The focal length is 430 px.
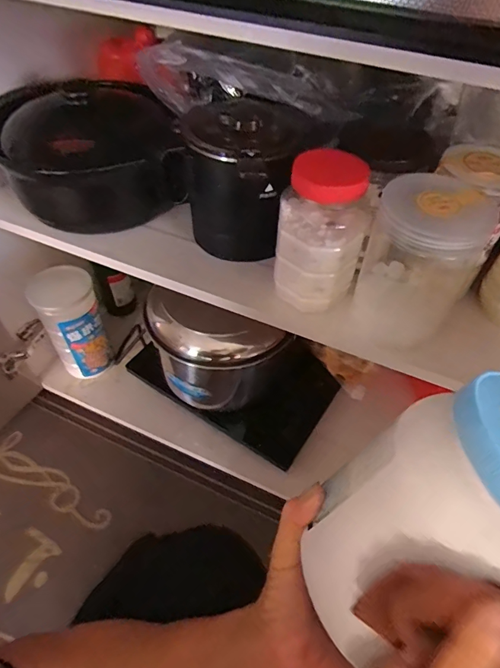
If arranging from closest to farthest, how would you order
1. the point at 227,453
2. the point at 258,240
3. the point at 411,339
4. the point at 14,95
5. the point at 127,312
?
the point at 411,339, the point at 258,240, the point at 14,95, the point at 227,453, the point at 127,312

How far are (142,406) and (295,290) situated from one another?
46.9 cm

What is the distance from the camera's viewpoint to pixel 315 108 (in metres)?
0.512

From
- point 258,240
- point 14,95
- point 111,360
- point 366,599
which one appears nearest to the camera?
point 366,599

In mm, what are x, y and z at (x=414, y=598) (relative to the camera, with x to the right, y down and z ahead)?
(73, 117, 189)

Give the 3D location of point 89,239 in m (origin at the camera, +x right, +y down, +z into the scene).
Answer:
(-0.207, -0.122, 0.563)

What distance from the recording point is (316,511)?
27.8 cm

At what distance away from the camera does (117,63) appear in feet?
2.274

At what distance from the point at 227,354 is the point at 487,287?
1.147 feet

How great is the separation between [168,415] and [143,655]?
0.521 metres

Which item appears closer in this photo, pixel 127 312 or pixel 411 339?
pixel 411 339

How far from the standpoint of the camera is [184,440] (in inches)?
30.83

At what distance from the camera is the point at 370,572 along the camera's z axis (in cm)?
21.3

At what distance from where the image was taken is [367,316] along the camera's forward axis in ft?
1.494

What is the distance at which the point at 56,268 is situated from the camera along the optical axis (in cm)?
73.1

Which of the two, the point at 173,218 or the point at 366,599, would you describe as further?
the point at 173,218

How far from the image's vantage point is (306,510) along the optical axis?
0.918 ft

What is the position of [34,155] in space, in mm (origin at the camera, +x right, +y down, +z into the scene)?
(-252, -208, 512)

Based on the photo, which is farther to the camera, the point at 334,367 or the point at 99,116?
the point at 334,367

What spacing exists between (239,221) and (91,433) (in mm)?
555

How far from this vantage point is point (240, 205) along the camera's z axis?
0.494 meters

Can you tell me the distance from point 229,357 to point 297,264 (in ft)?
0.771

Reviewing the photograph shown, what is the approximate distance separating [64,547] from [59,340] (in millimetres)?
355
